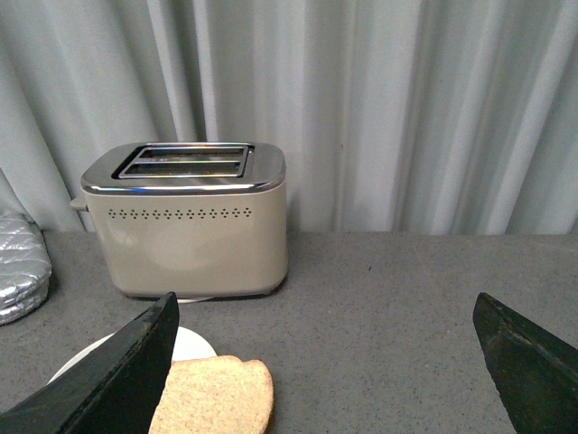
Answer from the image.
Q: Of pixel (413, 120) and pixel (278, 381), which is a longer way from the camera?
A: pixel (413, 120)
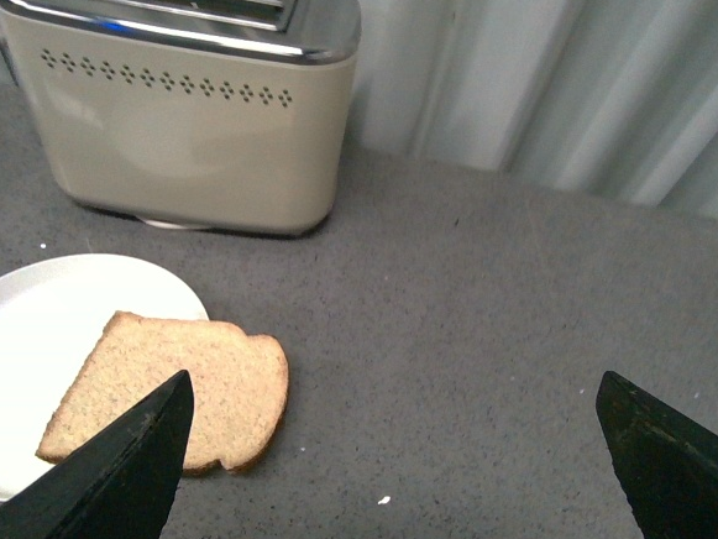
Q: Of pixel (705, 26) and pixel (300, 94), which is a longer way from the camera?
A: pixel (705, 26)
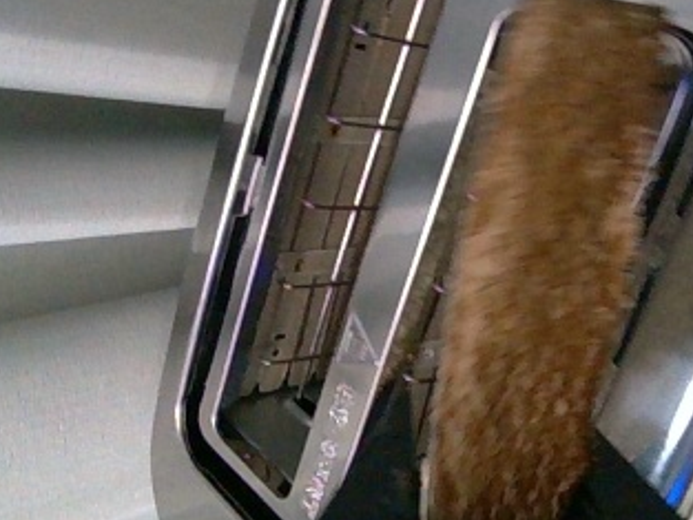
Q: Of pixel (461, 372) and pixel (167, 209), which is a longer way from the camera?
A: pixel (167, 209)
